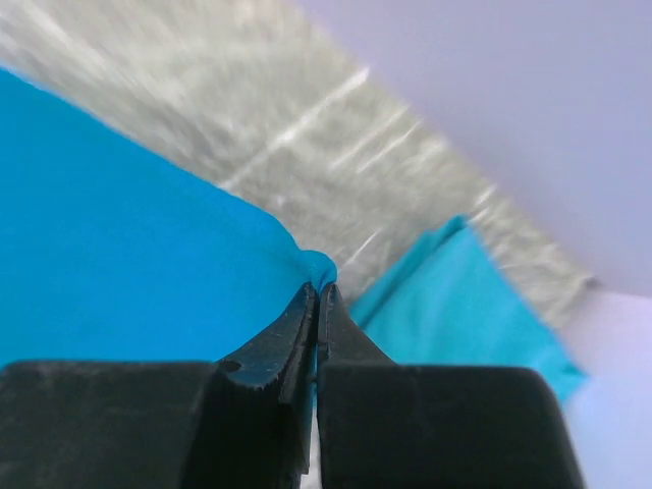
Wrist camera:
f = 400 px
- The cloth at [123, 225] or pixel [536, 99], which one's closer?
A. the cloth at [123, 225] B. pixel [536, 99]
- A
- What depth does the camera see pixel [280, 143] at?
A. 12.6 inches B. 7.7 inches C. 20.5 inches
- A
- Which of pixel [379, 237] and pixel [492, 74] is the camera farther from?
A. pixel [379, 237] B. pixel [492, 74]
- A
